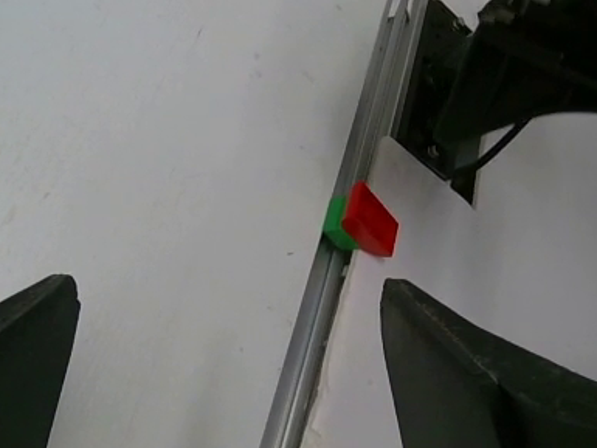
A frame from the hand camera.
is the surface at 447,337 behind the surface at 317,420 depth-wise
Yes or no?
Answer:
No.
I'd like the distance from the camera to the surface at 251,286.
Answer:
In this image, the depth of the surface at 251,286 is roughly 16.9 inches.
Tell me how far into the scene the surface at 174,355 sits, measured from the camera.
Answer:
The depth of the surface at 174,355 is 14.9 inches.
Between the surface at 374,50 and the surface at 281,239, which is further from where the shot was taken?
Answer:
Seen from the camera, of the surface at 281,239 and the surface at 374,50 the further one is the surface at 374,50.
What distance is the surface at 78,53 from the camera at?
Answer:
From where the picture was taken, the surface at 78,53 is about 15.1 inches away.
